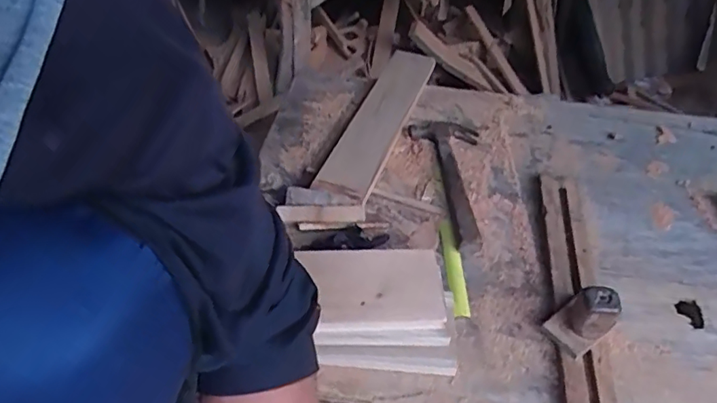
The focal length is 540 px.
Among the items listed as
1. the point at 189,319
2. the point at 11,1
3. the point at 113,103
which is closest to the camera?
the point at 11,1

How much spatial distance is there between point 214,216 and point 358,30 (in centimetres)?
253.5

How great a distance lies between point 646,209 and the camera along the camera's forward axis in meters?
0.796

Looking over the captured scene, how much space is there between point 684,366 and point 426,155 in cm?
46.7

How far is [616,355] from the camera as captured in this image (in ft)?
2.079

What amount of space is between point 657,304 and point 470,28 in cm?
227.2

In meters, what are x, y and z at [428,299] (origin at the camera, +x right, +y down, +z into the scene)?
(0.080, 0.113, 0.625)

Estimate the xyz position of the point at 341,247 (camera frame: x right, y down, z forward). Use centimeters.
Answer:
(-2.1, 5.9, 70.0)

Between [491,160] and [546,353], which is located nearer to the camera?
[546,353]

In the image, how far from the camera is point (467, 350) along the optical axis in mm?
635

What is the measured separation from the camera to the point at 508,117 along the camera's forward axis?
101.3 cm

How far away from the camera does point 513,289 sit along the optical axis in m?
0.706

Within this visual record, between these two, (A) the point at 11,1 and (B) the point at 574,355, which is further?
(B) the point at 574,355

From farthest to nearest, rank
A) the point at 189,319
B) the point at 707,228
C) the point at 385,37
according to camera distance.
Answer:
1. the point at 385,37
2. the point at 707,228
3. the point at 189,319

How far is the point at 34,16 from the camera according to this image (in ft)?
0.572

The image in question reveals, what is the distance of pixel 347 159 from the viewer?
2.775 ft

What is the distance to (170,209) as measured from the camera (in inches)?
9.35

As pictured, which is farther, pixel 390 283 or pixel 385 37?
pixel 385 37

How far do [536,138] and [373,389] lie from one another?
1.881 ft

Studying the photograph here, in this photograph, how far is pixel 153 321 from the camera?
0.222 metres

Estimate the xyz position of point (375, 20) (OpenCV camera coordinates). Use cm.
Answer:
(8.8, -92.1, 276.6)

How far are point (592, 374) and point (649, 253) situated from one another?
23.9 cm

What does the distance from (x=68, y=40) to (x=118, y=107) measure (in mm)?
27
